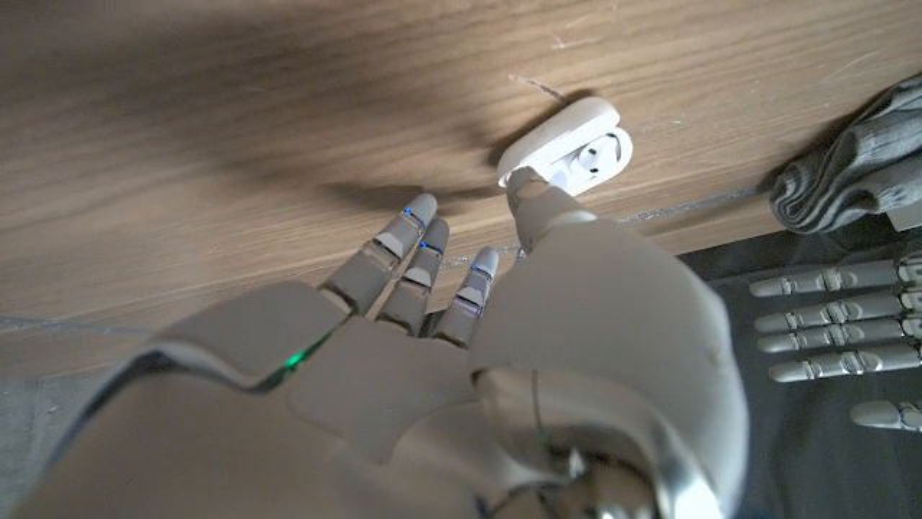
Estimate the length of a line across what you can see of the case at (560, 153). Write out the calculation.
Actual span ≈ 3.5 cm
Edge pixels: (545, 122), (579, 192)
Apparent span = √((579 - 545)² + (192 - 122)²) = 78 px
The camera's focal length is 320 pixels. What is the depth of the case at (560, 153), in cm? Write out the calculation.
Depth = focal length · actual span / apparent span = 320 · 3.5 / 78 = 14.4 cm
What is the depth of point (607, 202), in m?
0.267
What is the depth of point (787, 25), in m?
0.131
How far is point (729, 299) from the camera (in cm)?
59.0
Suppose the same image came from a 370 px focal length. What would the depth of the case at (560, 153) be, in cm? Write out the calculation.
Depth = focal length · actual span / apparent span = 370 · 3.5 / 78 = 16.6 cm
